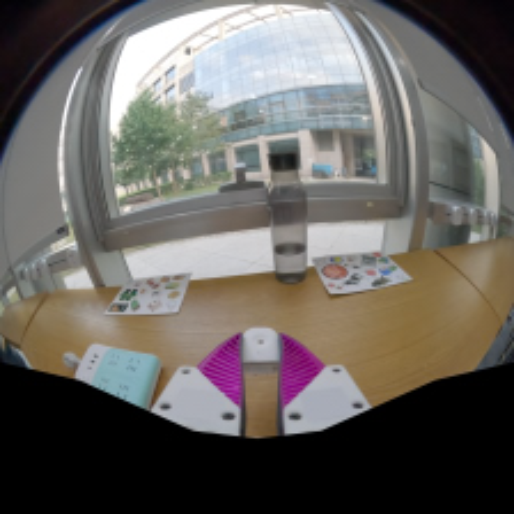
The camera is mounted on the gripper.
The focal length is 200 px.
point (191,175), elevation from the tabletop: 23 centimeters
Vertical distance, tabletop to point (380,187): 16 centimeters
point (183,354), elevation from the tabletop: 0 centimeters
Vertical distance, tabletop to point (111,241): 11 centimeters
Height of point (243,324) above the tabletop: 0 centimeters
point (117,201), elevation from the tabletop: 22 centimeters
